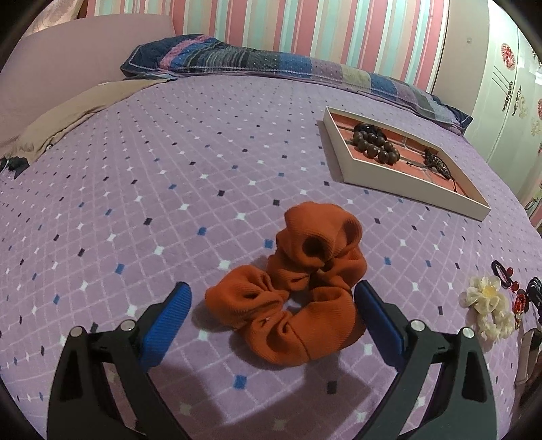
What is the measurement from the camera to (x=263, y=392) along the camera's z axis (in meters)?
0.087

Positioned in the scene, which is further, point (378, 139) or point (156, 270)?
point (378, 139)

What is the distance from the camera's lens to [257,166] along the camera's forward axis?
240 mm

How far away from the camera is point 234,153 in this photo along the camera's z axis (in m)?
0.258

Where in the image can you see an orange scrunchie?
[291,298]

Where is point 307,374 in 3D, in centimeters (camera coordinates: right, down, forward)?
(2.1, 8.9, 9.7)

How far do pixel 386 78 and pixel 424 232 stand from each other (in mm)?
1177

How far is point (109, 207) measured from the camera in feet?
0.538

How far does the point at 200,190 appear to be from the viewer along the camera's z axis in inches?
7.69

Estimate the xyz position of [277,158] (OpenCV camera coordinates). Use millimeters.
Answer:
(8, -81, 259)

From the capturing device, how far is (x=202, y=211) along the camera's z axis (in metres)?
0.175

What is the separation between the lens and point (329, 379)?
94 millimetres

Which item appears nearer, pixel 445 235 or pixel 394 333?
pixel 394 333

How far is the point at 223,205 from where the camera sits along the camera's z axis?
18.4 centimetres

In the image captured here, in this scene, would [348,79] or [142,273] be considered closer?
[142,273]

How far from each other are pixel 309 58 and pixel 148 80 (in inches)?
31.67

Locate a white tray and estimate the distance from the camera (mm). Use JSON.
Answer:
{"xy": [407, 179], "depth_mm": 220}

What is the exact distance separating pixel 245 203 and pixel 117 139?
11.64 inches

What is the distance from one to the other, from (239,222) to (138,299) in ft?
0.330
